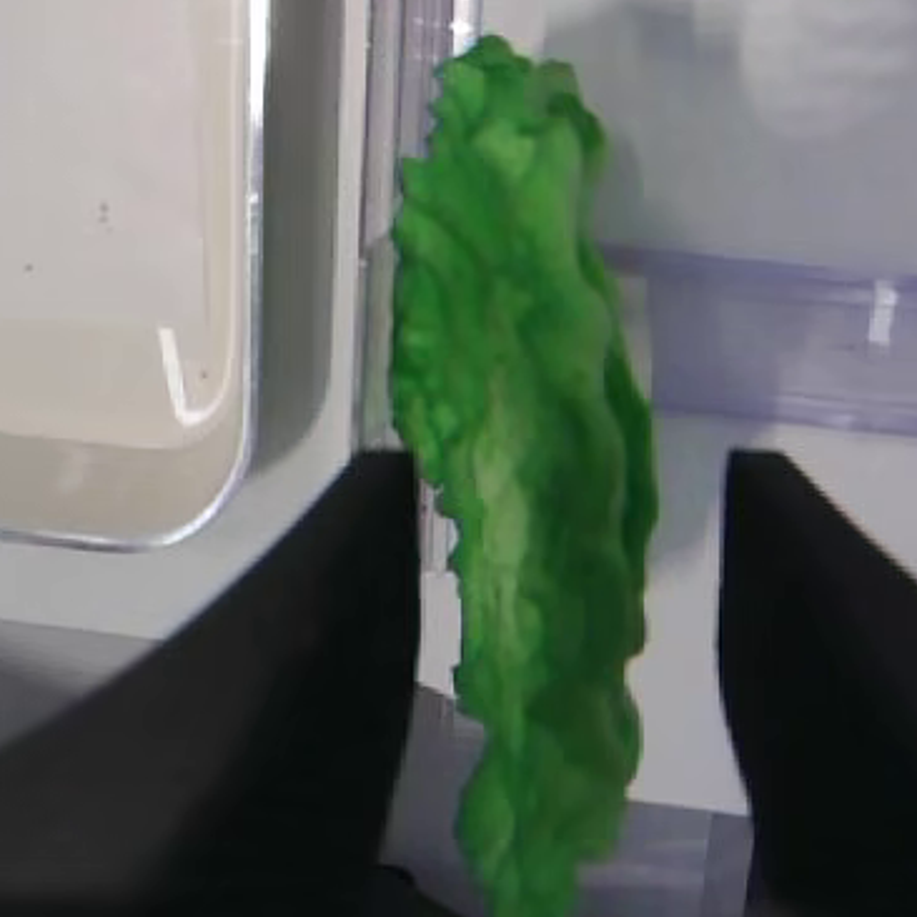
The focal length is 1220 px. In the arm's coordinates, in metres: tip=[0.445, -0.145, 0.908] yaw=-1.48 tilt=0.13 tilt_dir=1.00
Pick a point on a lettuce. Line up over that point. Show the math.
Lettuce: pixel (527, 547)
Spot straight below the gripper: (603, 351)
Gap right in the picture ≈ -0.009 m
Gap up in the picture ≈ -0.024 m
Picture right, in the arm's axes = (cos(yaw), sin(yaw)) = (cos(-1.48), sin(-1.48)) = (0.091, -0.996)
Picture up, in the arm's axes = (-sin(yaw), cos(yaw)) = (0.996, 0.091)
Move = gap right × picture right + gap up × picture up = -0.009 × (0.091, -0.996) + (-0.024) × (0.996, 0.091) = (-0.025, 0.007) m
Target = tip + move = (0.445, -0.145) + (-0.025, 0.007) = (0.420, -0.138) m
Distance to move = √((-0.025)² + 0.007²) = 0.026 m
Lined up before the move (within 0.02 m)? 0.026 ≥ 0.02, so no
